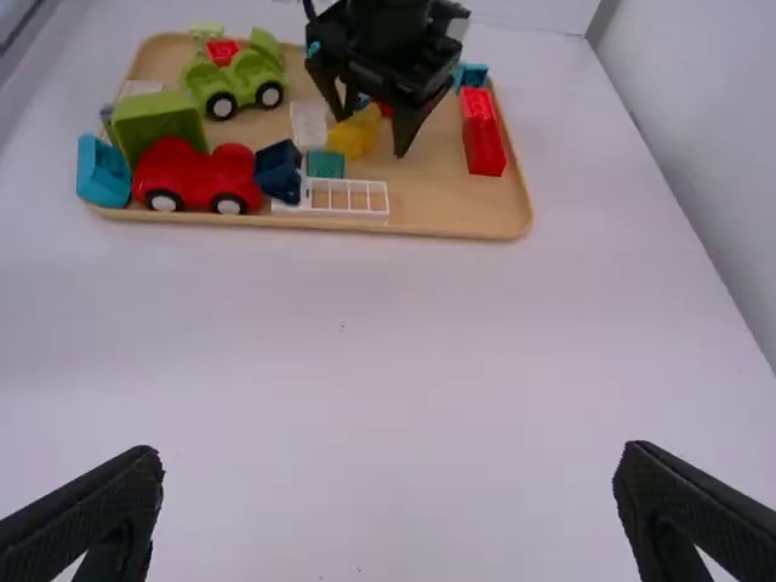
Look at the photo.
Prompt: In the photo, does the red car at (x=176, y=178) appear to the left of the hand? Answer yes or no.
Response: Yes.

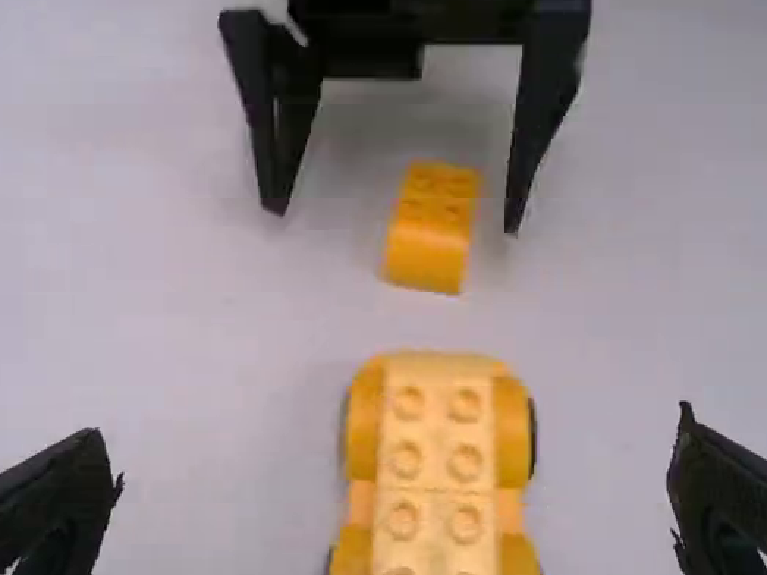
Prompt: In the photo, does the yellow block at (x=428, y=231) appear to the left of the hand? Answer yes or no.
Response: No.

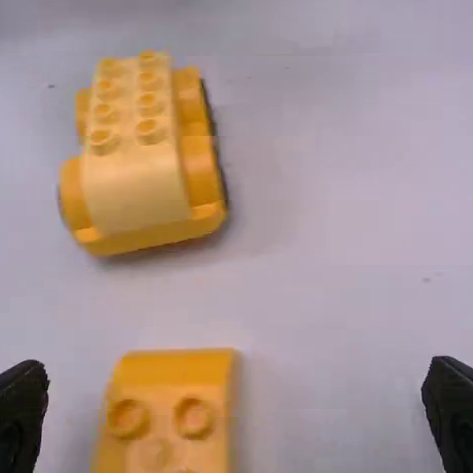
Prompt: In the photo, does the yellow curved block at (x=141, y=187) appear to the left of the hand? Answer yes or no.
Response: Yes.

